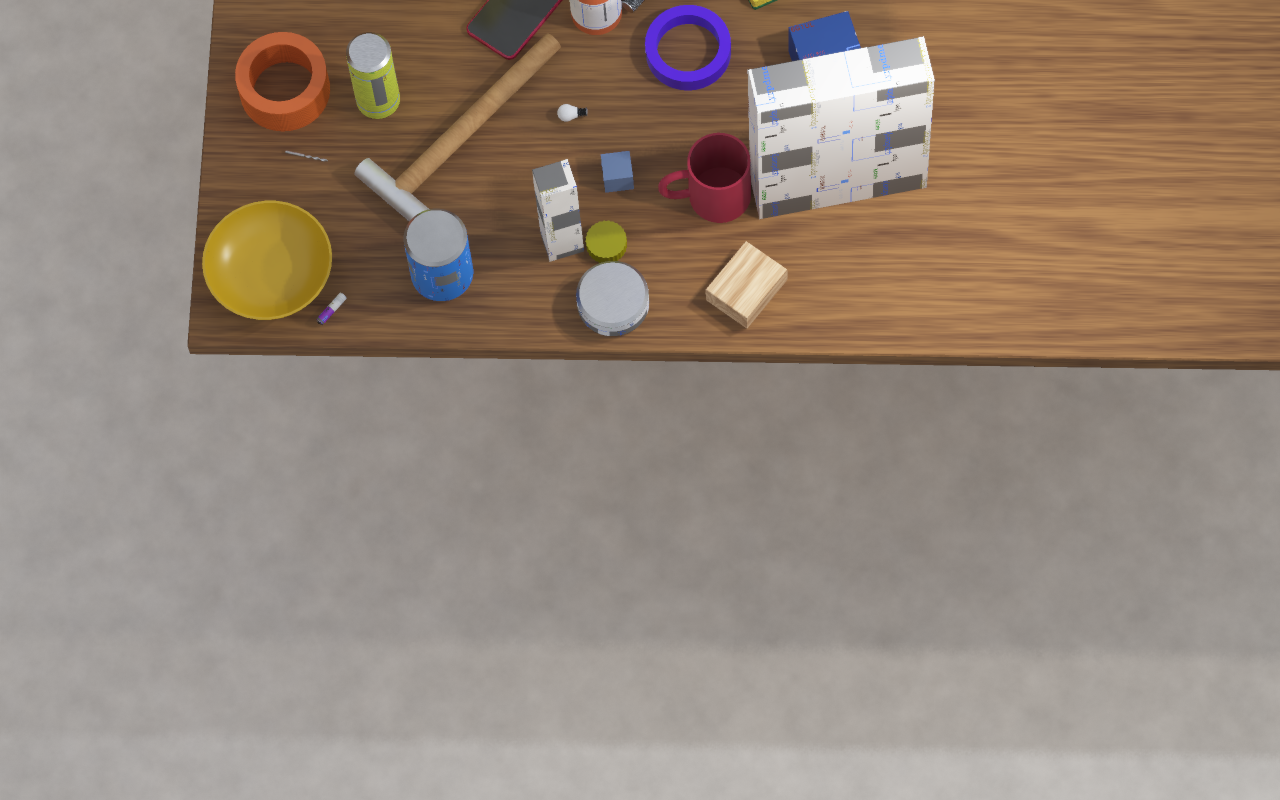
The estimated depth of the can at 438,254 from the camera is 4.84 metres.
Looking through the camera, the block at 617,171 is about 4.95 metres away.
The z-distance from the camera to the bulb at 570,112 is 5.00 metres.
